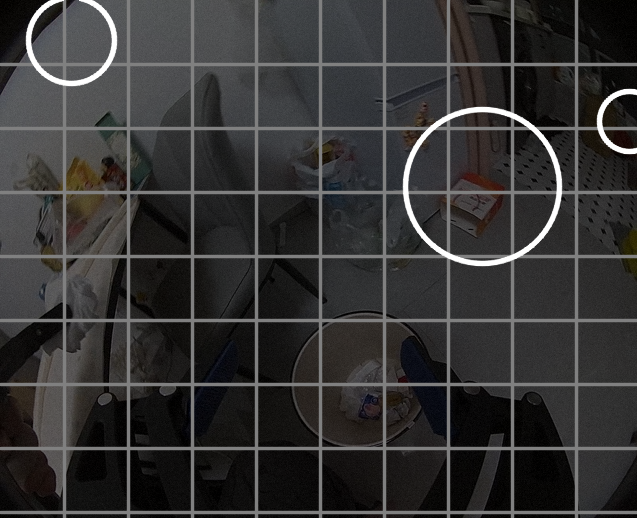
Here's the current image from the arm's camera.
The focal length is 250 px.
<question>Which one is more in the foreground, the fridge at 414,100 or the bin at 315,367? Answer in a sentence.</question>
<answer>The bin is nearer.</answer>
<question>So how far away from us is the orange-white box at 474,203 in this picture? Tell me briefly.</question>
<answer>Approximately 81.6cm.</answer>
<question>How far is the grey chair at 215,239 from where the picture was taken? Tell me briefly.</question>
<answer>Depth: 74.9cm.</answer>
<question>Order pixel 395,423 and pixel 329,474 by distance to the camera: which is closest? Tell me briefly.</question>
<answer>pixel 329,474</answer>
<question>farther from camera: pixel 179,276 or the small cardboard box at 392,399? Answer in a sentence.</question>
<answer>Pixel 179,276 is farther.</answer>
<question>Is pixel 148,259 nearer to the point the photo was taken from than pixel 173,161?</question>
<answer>Nope.</answer>
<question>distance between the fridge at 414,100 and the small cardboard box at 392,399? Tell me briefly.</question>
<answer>approx 86.4cm</answer>
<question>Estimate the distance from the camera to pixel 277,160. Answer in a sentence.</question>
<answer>The camera is 108.3cm from pixel 277,160.</answer>
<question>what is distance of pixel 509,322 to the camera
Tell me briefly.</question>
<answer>Close to 63.3cm.</answer>
